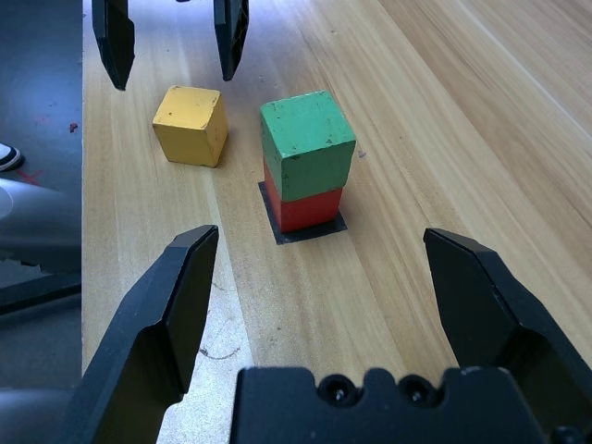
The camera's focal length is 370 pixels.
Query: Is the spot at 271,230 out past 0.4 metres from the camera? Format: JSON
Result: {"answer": false}
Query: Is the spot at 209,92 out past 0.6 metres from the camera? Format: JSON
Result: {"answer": false}
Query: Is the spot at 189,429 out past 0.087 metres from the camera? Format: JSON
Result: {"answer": true}
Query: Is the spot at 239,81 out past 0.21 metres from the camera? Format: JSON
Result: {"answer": true}
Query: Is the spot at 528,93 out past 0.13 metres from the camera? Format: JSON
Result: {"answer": true}
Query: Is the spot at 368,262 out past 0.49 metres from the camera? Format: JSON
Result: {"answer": false}
